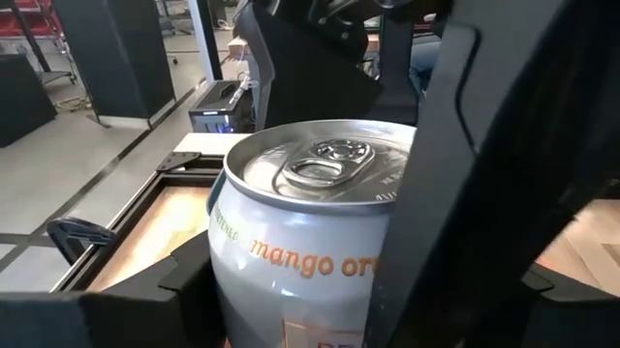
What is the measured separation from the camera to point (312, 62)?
0.116 meters

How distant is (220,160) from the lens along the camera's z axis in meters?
0.554

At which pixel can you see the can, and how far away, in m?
(310, 241), 0.056 m

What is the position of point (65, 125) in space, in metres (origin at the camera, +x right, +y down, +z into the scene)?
(-2.186, -0.457, 2.750)

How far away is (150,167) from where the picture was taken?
2.167 m

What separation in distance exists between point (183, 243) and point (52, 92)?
4.226m

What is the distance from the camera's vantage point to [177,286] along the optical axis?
6.9 cm

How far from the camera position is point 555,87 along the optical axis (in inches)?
1.43

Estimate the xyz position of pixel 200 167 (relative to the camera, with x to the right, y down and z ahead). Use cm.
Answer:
(-19.9, -1.6, 55.8)

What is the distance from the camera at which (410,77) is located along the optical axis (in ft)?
1.327

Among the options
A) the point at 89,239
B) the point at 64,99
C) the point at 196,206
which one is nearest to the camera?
the point at 89,239

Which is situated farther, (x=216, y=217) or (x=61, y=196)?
(x=61, y=196)

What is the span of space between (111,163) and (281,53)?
2540 mm

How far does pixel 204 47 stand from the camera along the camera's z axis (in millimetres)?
2892

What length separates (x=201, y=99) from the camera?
65.77 inches

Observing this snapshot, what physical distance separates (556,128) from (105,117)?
3.363 m

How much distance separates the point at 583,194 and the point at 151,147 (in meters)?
2.681

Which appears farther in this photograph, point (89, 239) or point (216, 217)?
point (89, 239)
